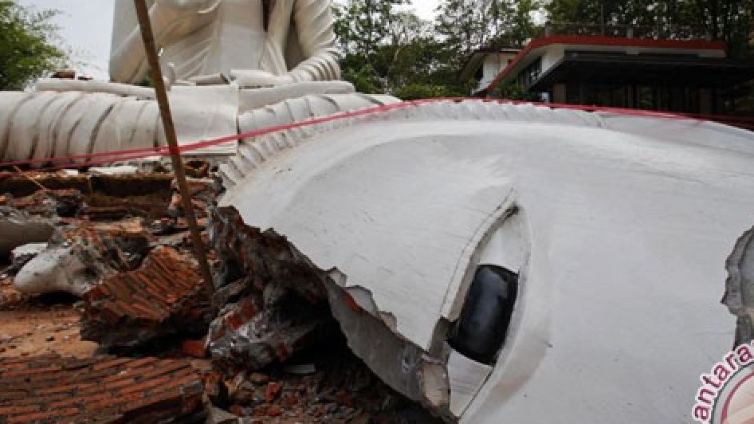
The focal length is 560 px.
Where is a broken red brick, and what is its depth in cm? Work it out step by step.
Pixel: (147, 303)
Edge pixels: (81, 324), (201, 284)
Apparent size = sqrt((201 - 81)^2 + (324 - 284)^2) = 126 px
Real size ≈ 88.6 cm
Depth = focal length * real size / apparent size = 560 * 88.6 / 126 = 393.8 cm
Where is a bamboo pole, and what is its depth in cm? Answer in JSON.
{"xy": [164, 111], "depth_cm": 373.4}
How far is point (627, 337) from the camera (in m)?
2.286
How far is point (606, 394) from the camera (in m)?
2.242
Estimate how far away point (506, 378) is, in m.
2.363
